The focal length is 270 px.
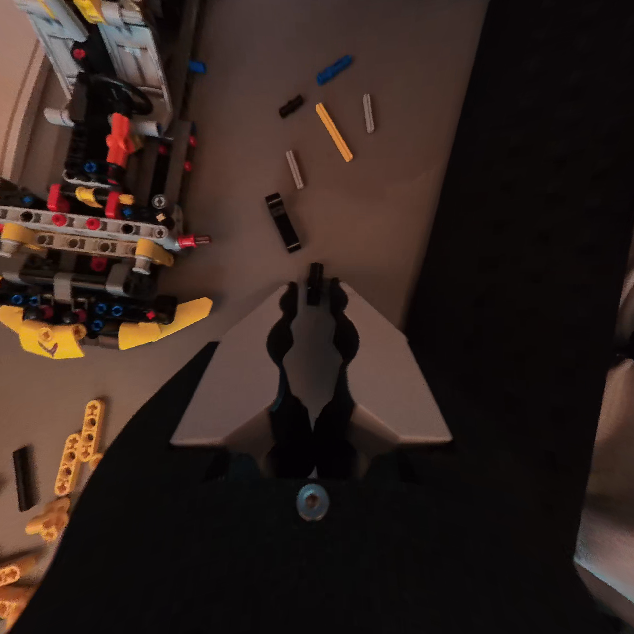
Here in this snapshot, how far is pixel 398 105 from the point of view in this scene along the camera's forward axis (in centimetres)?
16.4

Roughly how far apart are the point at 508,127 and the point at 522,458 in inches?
6.67

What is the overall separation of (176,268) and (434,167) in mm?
165

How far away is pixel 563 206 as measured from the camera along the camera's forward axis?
5.44 inches

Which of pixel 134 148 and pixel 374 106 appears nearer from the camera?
pixel 134 148

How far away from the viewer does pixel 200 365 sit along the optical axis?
0.281 ft

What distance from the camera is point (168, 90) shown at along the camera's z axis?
0.153 metres

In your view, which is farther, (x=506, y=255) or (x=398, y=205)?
(x=398, y=205)

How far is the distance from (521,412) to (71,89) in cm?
28.5

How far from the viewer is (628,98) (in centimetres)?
14.4

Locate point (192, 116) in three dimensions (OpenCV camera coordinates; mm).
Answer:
(-76, -122, 162)

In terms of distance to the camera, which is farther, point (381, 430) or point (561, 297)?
point (561, 297)

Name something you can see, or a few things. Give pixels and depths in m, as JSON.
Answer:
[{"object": "grey worktop", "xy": [377, 212], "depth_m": 0.159}]

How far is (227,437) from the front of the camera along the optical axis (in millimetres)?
64

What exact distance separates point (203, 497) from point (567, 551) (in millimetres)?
173

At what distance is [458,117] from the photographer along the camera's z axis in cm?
16.4

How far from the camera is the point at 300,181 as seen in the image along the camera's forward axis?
0.509ft

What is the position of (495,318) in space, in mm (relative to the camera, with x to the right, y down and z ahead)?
(89, 1, 133)
